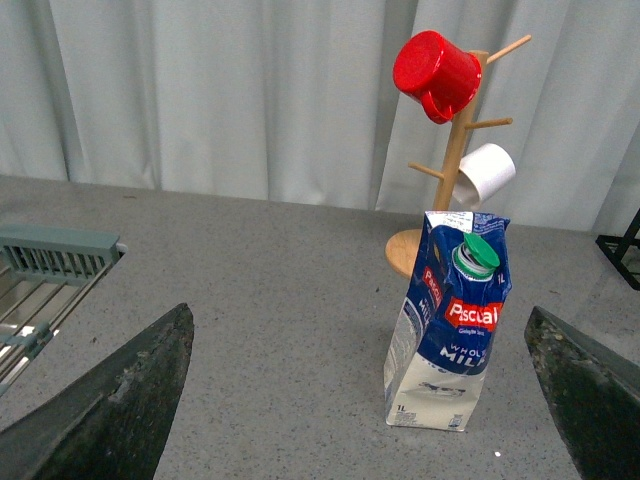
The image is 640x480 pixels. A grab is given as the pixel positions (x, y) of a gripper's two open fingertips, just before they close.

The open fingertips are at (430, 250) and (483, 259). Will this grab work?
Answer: No

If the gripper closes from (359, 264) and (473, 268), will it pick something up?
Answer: No

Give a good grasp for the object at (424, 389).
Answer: [[409, 261], [516, 279]]

